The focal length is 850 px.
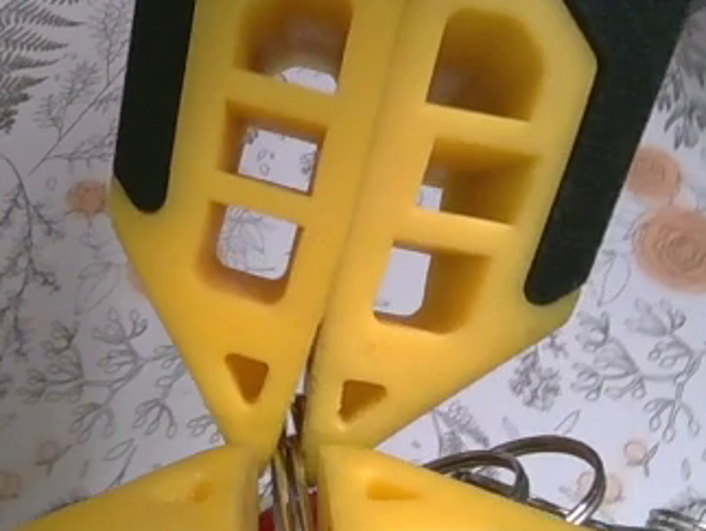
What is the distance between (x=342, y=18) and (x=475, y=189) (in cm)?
2.6

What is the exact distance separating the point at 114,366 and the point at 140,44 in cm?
25.6

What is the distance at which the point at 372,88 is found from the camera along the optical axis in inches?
3.34

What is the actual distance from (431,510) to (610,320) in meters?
0.268

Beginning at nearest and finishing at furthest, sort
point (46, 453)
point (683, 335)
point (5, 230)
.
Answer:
point (46, 453)
point (683, 335)
point (5, 230)

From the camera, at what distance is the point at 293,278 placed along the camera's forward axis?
0.300 ft

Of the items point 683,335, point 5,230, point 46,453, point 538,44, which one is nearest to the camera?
point 538,44

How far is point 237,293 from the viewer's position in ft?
0.307

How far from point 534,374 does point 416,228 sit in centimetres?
23.9

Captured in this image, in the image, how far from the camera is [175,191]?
0.088 metres

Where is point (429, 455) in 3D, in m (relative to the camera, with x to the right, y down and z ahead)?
(0.025, 0.064, 0.302)

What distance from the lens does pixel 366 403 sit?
0.099 meters

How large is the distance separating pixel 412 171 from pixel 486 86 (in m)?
0.018

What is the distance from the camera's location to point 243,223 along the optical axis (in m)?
0.358

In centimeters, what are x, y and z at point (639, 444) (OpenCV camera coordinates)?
(9.5, 5.9, 30.3)

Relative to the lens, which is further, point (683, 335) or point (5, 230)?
point (5, 230)

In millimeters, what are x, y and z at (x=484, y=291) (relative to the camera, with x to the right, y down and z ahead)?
(14, 3, 93)

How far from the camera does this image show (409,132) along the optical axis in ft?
0.282

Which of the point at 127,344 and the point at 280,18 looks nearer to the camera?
the point at 280,18

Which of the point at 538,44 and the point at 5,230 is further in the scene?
the point at 5,230

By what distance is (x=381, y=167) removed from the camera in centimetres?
8.7

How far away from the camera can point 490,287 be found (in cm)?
9.3

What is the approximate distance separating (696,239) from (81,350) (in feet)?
0.803
